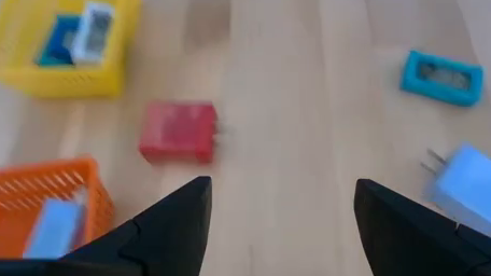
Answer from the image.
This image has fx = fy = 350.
<question>left or right to line up w/ the red plug block located at (178, 133)? Reply in plain English.</question>
<answer>To bring the tool in line with the red plug block located at (178, 133), nudge it left.</answer>
<question>From the tips of the fingers, how far forward along the approach axis is the red plug block located at (178, 133)? Reply in plain English.</question>
<answer>The remaining forward travel before the fingers are even with the red plug block located at (178, 133) is 6.4 inches.</answer>
<question>So is the blue charger located at (442, 79) left of the fingers, or right of them? Reply in plain English.</question>
<answer>Measured against the claw, the blue charger located at (442, 79) lies right.</answer>
<question>would 4 inches of forward travel leave the gripper short of the blue charger located at (442, 79)</question>
<answer>yep</answer>
